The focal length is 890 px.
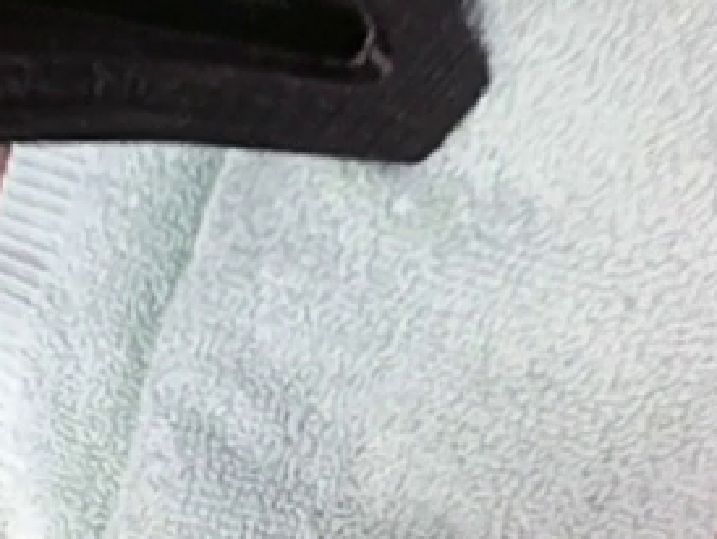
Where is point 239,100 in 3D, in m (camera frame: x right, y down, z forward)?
(-0.012, -0.017, 0.086)

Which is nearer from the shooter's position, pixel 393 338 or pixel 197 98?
pixel 197 98

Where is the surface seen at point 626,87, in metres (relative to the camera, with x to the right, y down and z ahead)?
(0.032, -0.021, 0.101)

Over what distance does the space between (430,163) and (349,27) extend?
20 millimetres

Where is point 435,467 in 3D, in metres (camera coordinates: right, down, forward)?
(0.009, 0.024, 0.105)

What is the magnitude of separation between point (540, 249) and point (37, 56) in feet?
0.202

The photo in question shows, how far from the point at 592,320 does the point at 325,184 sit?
0.119 feet

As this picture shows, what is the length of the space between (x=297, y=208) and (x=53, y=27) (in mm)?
43

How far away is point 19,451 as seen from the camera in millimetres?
121

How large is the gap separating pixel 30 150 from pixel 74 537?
0.057 metres

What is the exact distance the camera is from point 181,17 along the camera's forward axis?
9.8 centimetres

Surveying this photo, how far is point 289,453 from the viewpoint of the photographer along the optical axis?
0.348 ft

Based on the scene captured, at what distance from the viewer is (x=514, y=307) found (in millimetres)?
105

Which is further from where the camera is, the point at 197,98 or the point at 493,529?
the point at 493,529

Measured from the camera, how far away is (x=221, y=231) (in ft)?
0.365

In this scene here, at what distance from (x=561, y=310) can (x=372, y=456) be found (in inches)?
1.12

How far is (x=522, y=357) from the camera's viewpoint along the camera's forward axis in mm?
105

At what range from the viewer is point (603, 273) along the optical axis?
0.339ft

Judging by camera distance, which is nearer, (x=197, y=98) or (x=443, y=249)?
(x=197, y=98)

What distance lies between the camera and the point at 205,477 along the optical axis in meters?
0.107

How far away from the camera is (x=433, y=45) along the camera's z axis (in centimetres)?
9.5
